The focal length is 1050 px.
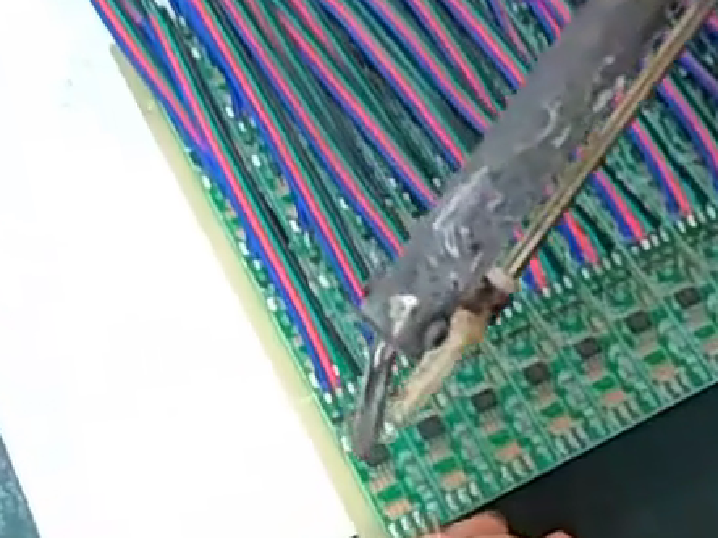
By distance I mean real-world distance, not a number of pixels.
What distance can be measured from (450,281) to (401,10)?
0.10 m

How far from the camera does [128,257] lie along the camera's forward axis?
22.3 cm

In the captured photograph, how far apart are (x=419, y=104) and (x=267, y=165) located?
0.123 ft

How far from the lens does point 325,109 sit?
0.777 feet

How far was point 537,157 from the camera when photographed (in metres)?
0.16

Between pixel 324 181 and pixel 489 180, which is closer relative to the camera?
pixel 489 180

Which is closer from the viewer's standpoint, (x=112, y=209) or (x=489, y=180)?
(x=489, y=180)

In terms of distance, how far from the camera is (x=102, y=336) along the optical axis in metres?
0.22

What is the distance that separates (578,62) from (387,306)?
4.7 cm

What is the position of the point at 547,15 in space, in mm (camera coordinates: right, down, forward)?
(44, -60, 249)

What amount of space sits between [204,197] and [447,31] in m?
0.07

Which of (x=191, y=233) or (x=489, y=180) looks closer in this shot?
(x=489, y=180)

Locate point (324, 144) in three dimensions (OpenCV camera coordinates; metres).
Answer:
(-0.008, -0.028, 0.234)

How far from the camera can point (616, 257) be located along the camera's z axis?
227 millimetres

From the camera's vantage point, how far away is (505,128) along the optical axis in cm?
16.3

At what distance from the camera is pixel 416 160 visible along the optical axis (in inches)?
9.19

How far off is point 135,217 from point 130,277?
14mm

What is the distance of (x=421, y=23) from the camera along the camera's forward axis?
24.4 cm

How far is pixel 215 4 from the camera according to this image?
0.24 m

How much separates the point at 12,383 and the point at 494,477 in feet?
0.32

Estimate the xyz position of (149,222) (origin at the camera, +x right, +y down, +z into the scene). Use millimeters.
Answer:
(-45, -10, 225)
